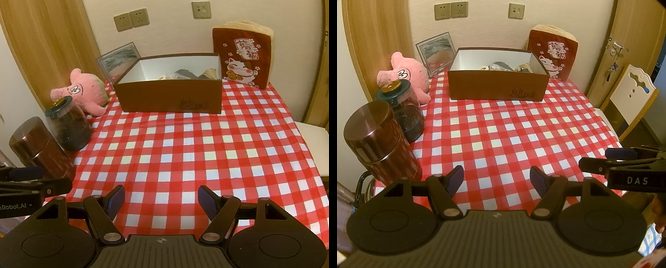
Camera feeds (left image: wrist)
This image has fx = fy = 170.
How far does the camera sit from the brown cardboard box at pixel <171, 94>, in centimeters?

48.9 cm.

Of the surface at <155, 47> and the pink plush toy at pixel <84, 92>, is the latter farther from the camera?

No.

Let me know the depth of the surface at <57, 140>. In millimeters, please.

447 mm.

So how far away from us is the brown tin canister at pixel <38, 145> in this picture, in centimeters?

30.0 cm.

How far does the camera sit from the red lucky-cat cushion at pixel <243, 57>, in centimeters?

52.4 cm.

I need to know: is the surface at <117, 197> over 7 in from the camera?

No.

